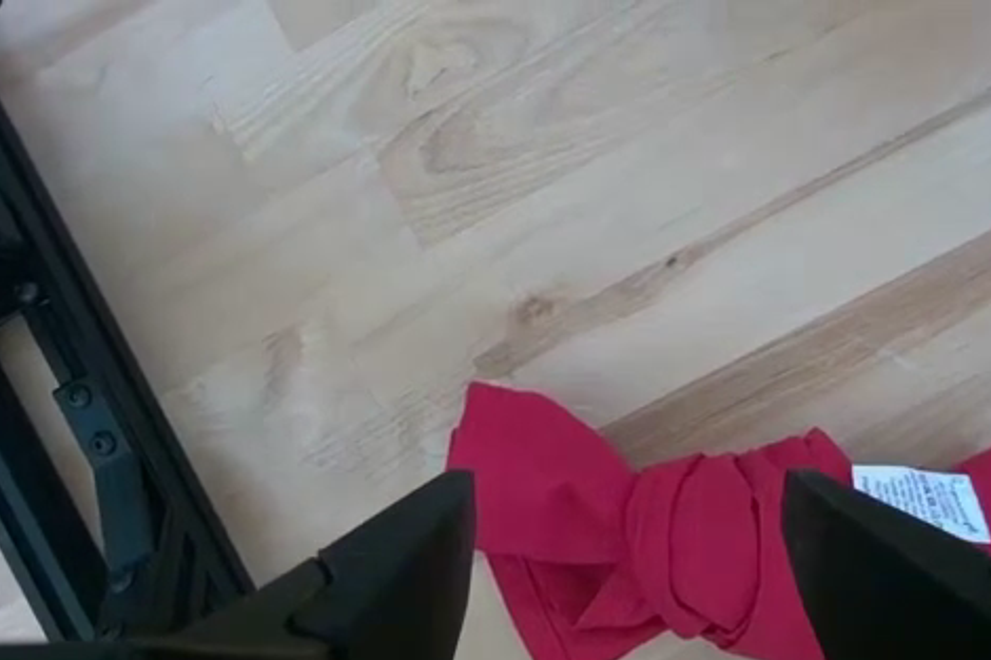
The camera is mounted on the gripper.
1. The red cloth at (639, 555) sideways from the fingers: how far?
0.011 m to the right
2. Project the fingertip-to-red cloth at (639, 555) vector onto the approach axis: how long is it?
0.095 m
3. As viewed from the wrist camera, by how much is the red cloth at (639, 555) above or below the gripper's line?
0.073 m down
